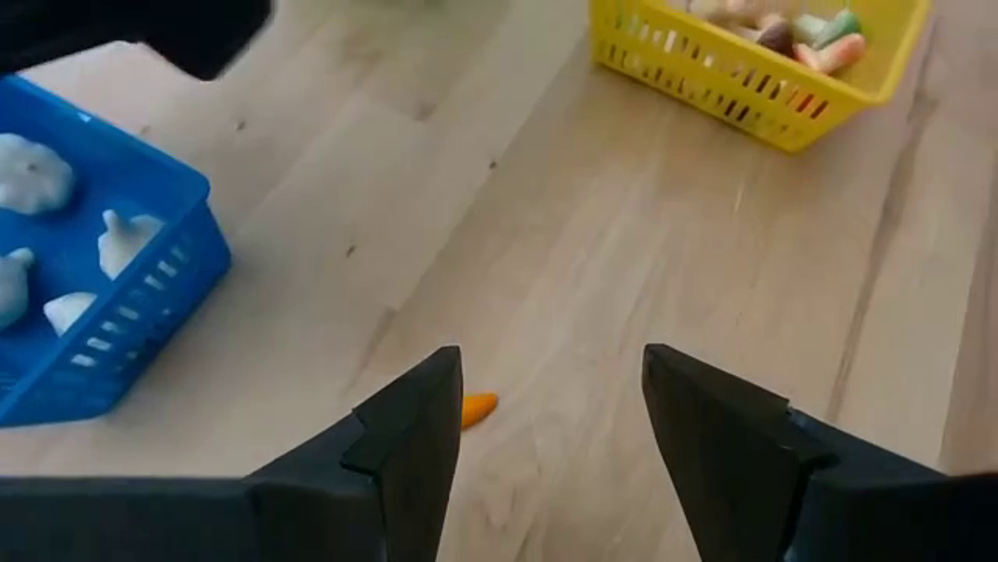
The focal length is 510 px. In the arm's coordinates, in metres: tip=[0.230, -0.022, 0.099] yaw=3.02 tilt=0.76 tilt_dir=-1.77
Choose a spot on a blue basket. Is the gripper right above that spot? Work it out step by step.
Blue basket: pixel (70, 373)
Spot straight below the gripper: (510, 438)
Gap right in the picture ≈ -0.157 m
Gap up in the picture ≈ 0.017 m
Picture right, in the arm's axes = (cos(yaw), sin(yaw)) = (cos(3.02), sin(3.02)) = (-0.993, 0.121)
Picture up, in the arm's axes = (-sin(yaw), cos(yaw)) = (-0.121, -0.993)
Move = gap right × picture right + gap up × picture up = -0.157 × (-0.993, 0.121) + 0.017 × (-0.121, -0.993) = (0.154, -0.036) m
New position = tip + move = (0.230, -0.022) + (0.154, -0.036) = (0.384, -0.058) m
Length of the move = √(0.154² + (-0.036)²) = 0.158 m
Lined up (within 0.02 m)? 0.158 ≥ 0.02, so no
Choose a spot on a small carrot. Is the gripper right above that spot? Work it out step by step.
Small carrot: pixel (479, 403)
Spot straight below the gripper: (510, 438)
Gap right in the picture ≈ -0.013 m
Gap up in the picture ≈ 0.015 m
Picture right, in the arm's axes = (cos(yaw), sin(yaw)) = (cos(3.02), sin(3.02)) = (-0.993, 0.121)
Picture up, in the arm's axes = (-sin(yaw), cos(yaw)) = (-0.121, -0.993)
Move = gap right × picture right + gap up × picture up = -0.013 × (-0.993, 0.121) + 0.015 × (-0.121, -0.993) = (0.011, -0.016) m
New position = tip + move = (0.230, -0.022) + (0.011, -0.016) = (0.241, -0.038) m
Length of the move = √(0.011² + (-0.016)²) = 0.019 m
Lined up (within 0.02 m)? 0.019 < 0.02, so yes
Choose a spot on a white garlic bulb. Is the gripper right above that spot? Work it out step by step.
White garlic bulb: pixel (36, 172)
Spot straight below the gripper: (510, 438)
Gap right in the picture ≈ -0.217 m
Gap up in the picture ≈ 0.114 m
Picture right, in the arm's axes = (cos(yaw), sin(yaw)) = (cos(3.02), sin(3.02)) = (-0.993, 0.121)
Picture up, in the arm's axes = (-sin(yaw), cos(yaw)) = (-0.121, -0.993)
Move = gap right × picture right + gap up × picture up = -0.217 × (-0.993, 0.121) + 0.114 × (-0.121, -0.993) = (0.202, -0.139) m
New position = tip + move = (0.230, -0.022) + (0.202, -0.139) = (0.432, -0.161) m
Length of the move = √(0.202² + (-0.139)²) = 0.245 m
Lined up (within 0.02 m)? 0.245 ≥ 0.02, so no
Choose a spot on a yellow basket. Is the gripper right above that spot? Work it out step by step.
Yellow basket: pixel (660, 46)
Spot straight below the gripper: (510, 438)
Gap right in the picture ≈ 0.074 m
Gap up in the picture ≈ 0.184 m
Picture right, in the arm's axes = (cos(yaw), sin(yaw)) = (cos(3.02), sin(3.02)) = (-0.993, 0.121)
Picture up, in the arm's axes = (-sin(yaw), cos(yaw)) = (-0.121, -0.993)
Move = gap right × picture right + gap up × picture up = 0.074 × (-0.993, 0.121) + 0.184 × (-0.121, -0.993) = (-0.096, -0.174) m
New position = tip + move = (0.230, -0.022) + (-0.096, -0.174) = (0.134, -0.196) m
Length of the move = √((-0.096)² + (-0.174)²) = 0.199 m
Lined up (within 0.02 m)? 0.199 ≥ 0.02, so no
